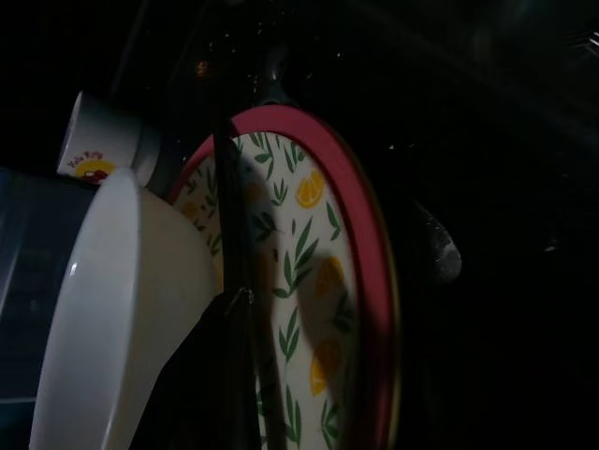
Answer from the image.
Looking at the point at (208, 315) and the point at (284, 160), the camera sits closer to the point at (208, 315).
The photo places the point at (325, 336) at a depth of 11.7 cm.
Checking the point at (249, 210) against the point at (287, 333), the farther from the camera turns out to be the point at (249, 210).
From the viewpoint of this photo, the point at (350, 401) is 10.2 cm away.
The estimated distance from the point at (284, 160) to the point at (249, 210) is 3.1 cm.
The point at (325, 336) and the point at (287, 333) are 2.1 cm apart.
